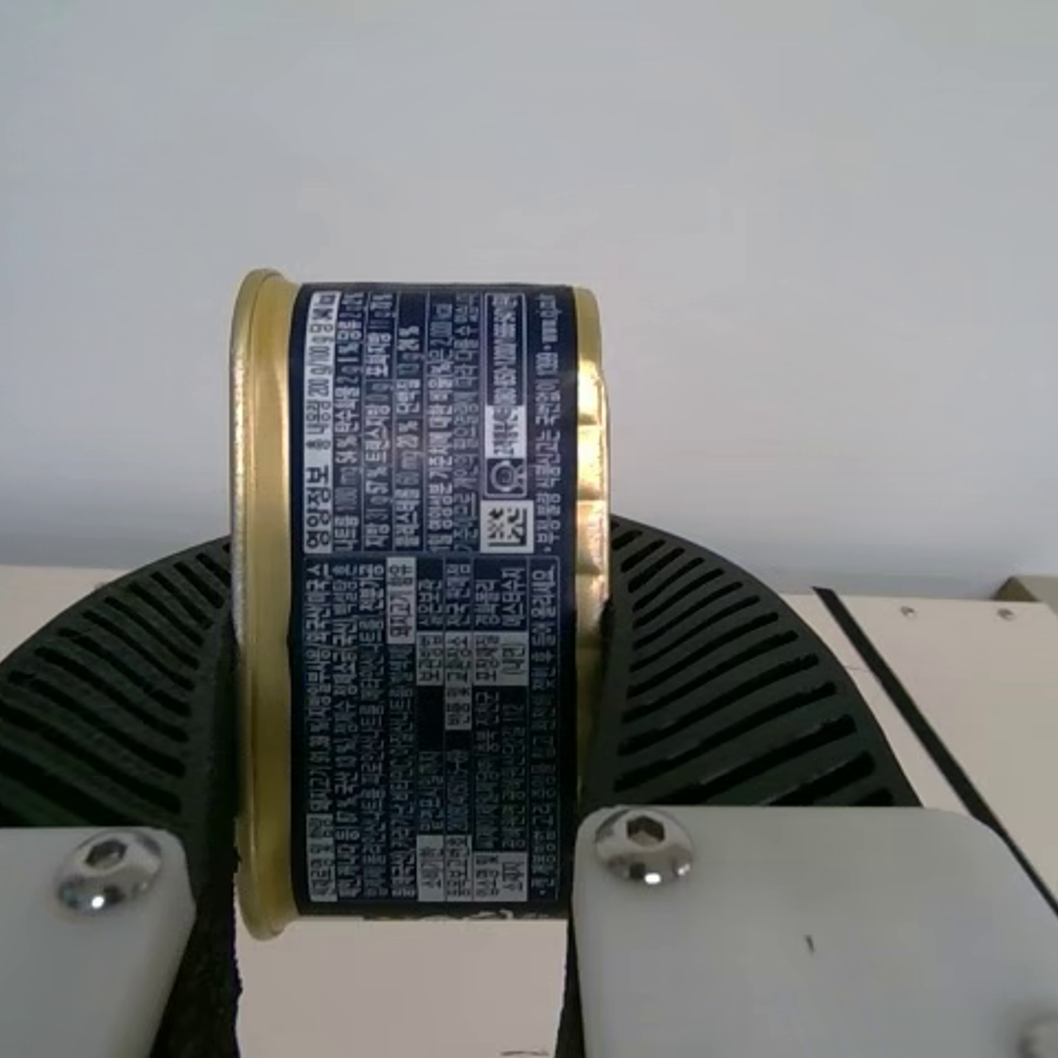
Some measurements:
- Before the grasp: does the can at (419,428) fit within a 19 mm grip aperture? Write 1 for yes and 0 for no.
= 0
